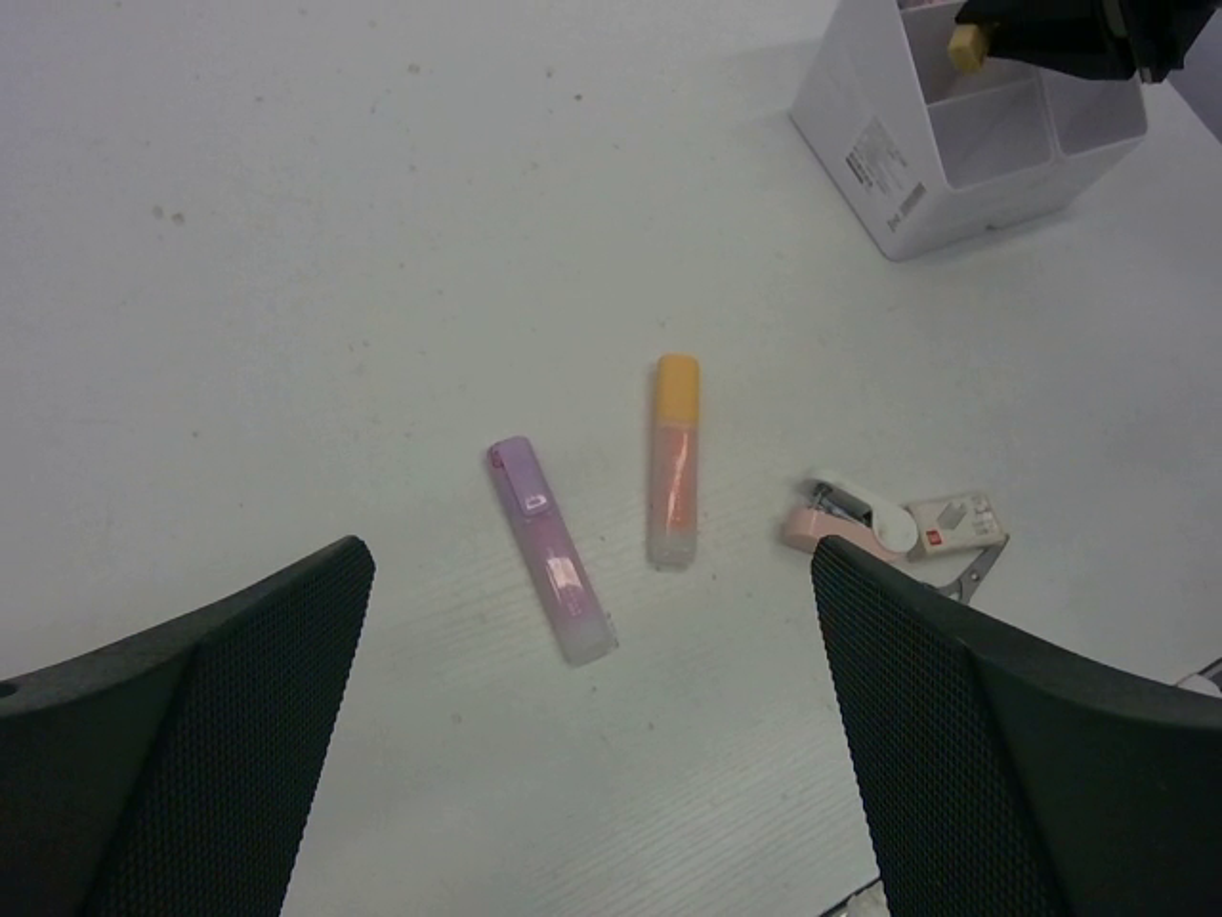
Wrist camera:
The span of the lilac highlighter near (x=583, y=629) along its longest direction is 118 millimetres.
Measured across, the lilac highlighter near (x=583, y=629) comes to 24 millimetres.
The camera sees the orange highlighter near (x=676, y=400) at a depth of 405 millimetres.
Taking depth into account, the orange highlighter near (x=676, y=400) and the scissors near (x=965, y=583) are 192 millimetres apart.
